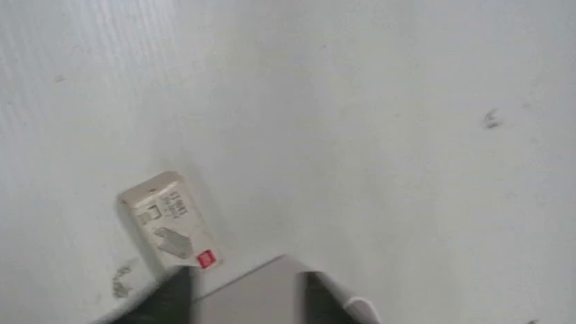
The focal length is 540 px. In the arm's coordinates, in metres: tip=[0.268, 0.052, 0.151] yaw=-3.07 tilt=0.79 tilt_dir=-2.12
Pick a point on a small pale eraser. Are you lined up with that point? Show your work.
Small pale eraser: at (159, 203)
Spot straight below the gripper: (116, 189)
Error right in the picture ≈ 0.019 m
Error up in the picture ≈ -0.007 m
Picture right, in the arm's axes = (cos(yaw), sin(yaw)) = (cos(-3.07), sin(-3.07)) = (-0.997, -0.072)
Picture up, in the arm's axes = (-sin(yaw), cos(yaw)) = (0.072, -0.997)
Move = error right · picture right + error up · picture up = 0.019 · (-0.997, -0.072) + (-0.007) · (0.072, -0.997) = (-0.019, 0.006) m
Target = tip + move = (0.268, 0.052) + (-0.019, 0.006) = (0.249, 0.058) m
Length of the move = √((-0.019)² + 0.006²) = 0.01992 m
Lined up (within 0.02 m)? 0.01992 < 0.02, so yes
